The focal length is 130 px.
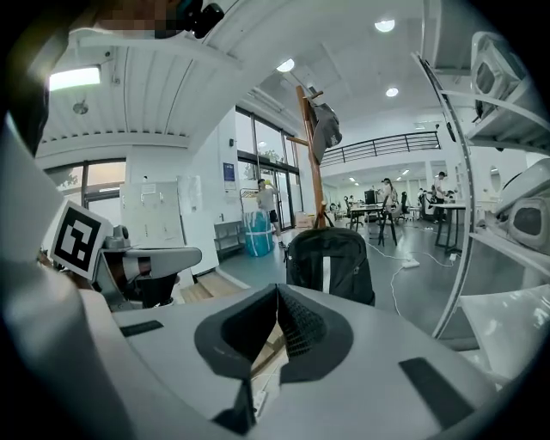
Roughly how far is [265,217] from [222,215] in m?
1.012

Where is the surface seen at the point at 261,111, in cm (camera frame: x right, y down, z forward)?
(-52.6, -378.6, 369.7)

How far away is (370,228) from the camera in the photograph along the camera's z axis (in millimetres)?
3027

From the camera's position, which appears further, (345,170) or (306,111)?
(345,170)

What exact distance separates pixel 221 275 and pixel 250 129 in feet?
14.005

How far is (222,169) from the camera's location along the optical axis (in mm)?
2754

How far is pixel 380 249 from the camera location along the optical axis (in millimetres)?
1929

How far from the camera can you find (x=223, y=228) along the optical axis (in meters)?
2.723

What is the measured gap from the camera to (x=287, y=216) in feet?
16.738

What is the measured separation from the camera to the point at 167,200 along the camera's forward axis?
1.654 metres

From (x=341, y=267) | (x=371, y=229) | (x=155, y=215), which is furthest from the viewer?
(x=371, y=229)

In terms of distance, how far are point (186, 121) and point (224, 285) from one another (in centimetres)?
276.8

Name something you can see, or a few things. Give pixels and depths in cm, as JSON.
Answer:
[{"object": "bag", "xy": [329, 265], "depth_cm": 42.0}]

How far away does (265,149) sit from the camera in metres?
4.186

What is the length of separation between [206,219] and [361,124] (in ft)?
22.233

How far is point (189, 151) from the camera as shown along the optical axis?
218.6 centimetres

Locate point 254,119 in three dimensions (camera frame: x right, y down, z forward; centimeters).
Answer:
(-76.4, -348.8, 380.0)

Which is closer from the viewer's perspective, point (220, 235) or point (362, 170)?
point (220, 235)
